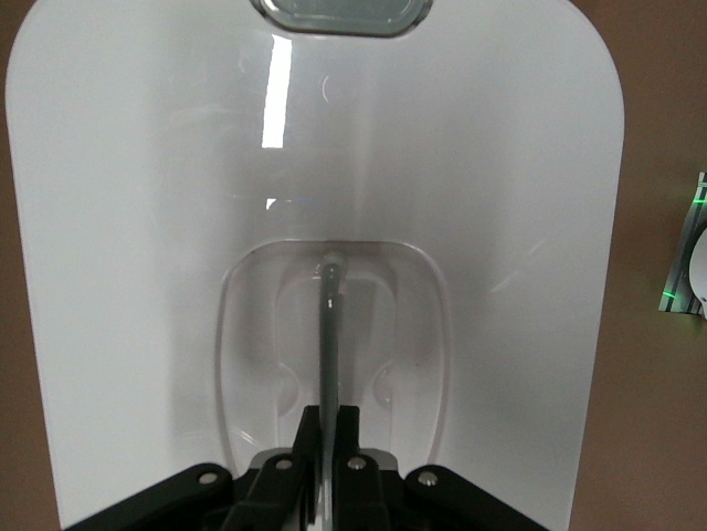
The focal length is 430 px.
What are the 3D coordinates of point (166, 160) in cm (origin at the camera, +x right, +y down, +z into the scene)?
(-7.7, -4.4, 17.3)

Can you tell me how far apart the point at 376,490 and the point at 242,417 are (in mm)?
119

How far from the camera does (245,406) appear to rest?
20.3 centimetres

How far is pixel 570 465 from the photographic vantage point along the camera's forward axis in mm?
219

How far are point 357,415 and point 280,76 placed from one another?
13.4 cm

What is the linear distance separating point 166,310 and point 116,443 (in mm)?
64

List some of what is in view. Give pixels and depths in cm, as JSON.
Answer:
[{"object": "lid", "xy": [144, 221], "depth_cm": 17.7}]

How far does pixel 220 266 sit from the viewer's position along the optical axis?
191mm

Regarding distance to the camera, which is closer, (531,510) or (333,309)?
(333,309)

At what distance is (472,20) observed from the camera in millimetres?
173

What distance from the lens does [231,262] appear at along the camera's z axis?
19.2cm

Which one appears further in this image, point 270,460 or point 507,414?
point 507,414

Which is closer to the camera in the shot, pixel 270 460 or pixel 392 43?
pixel 270 460

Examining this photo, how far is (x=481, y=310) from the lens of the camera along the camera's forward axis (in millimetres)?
200

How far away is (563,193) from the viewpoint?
190 millimetres

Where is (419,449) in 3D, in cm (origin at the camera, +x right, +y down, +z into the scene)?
(3.1, 9.0, 21.4)

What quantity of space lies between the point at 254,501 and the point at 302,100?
0.146 m

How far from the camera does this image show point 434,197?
19.0 cm
